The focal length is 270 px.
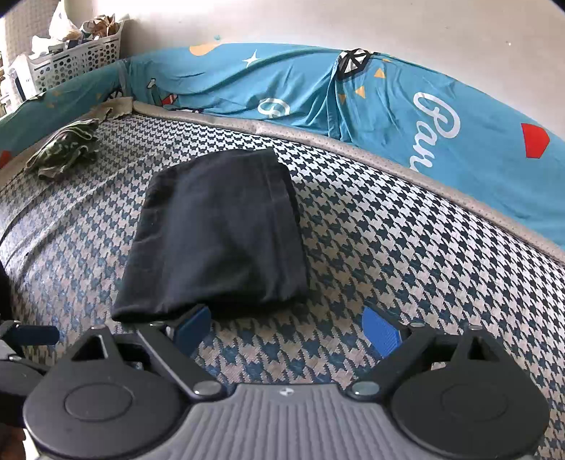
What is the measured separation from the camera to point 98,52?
59.7cm

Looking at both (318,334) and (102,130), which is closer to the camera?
(318,334)

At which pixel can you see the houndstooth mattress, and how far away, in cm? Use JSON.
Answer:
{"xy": [409, 255], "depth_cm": 26.7}

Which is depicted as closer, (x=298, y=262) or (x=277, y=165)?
(x=298, y=262)

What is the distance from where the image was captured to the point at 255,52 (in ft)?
1.50

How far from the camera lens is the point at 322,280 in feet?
0.82

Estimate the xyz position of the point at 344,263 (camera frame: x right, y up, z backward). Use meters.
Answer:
(0.062, -0.033, -0.262)

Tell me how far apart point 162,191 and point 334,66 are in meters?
0.34

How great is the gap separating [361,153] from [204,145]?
0.27 m

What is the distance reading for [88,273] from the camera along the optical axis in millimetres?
246

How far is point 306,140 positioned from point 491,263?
34.0 centimetres

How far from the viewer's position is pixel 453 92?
31.3 cm

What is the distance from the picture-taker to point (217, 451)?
36 mm

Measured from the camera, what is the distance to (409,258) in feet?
0.87

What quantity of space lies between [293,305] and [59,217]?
0.37m

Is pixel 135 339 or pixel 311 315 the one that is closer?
pixel 135 339

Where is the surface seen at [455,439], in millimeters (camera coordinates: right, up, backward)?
(33, -39, -31)

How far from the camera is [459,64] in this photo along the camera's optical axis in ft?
1.08
